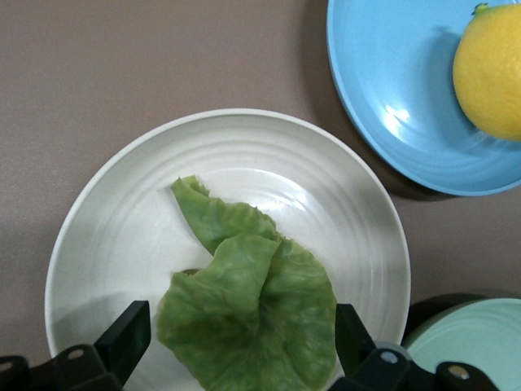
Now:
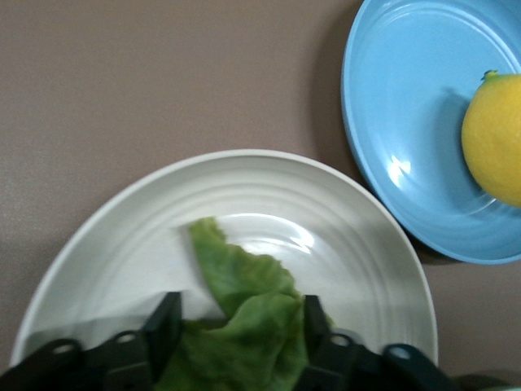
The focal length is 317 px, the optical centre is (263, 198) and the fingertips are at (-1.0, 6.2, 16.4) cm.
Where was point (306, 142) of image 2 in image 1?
[299, 96]
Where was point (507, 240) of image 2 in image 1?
[501, 173]
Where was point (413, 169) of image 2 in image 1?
[405, 112]
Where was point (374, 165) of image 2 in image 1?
[364, 113]
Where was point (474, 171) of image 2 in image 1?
[465, 108]
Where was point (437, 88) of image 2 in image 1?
[428, 28]
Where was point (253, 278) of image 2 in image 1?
[233, 224]
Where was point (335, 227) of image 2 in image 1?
[318, 179]
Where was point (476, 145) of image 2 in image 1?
[465, 82]
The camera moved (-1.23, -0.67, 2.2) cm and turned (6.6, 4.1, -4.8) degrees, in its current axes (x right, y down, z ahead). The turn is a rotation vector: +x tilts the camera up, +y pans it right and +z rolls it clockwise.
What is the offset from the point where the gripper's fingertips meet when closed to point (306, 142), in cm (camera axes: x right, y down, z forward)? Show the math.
Match in image 1: (299, 96)
Lens distortion: small
With the camera's turn undone = (299, 96) rotated by (-6.6, -4.1, 4.8) degrees = (282, 138)
Disparity in x = 282 − 306 = -24 px
Pixels from centre = 282 − 263 = 19 px
Depth = (focal length × move right − pixels from centre × move ahead) ÷ disparity = (317 × (-1.23) − 19 × 2.2) ÷ (-24) = (-389.91 − 41.8) ÷ (-24) = -431.71 ÷ (-24) = 18.0 cm
Right of the camera = (x − centre x) × depth ÷ focal length = (306 − 263) × 18.0 ÷ 317 = 2.4 cm
Down from the camera = (y − centre y) × depth ÷ focal length = (142 − 198) × 18.0 ÷ 317 = -3.2 cm
Offset = (right, down, depth) − fingertips = (2.4, -3.2, 18.0) − (-1.0, 6.2, 16.4) = (3.4, -9.4, 1.6) cm
Between the fingers? no
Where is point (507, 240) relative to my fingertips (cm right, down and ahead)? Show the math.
Match in image 1: (501, 173)
Lens distortion: small
With the camera's turn undone = (501, 173) rotated by (-6.6, -4.1, 4.8) degrees = (467, 228)
Disparity in x = 467 − 507 = -40 px
Pixels from centre = 467 − 263 = 204 px
Depth = (focal length × move right − pixels from centre × move ahead) ÷ disparity = (317 × (-1.23) − 204 × 2.2) ÷ (-40) = (-389.91 − 448.8) ÷ (-40) = -838.71 ÷ (-40) = 21.0 cm
Right of the camera ≈ 16.4 cm
Down from the camera ≈ 2.8 cm
Offset = (right, down, depth) − fingertips = (16.4, 2.8, 21.0) − (-1.0, 6.2, 16.4) = (17.4, -3.4, 4.6) cm
Between the fingers? no
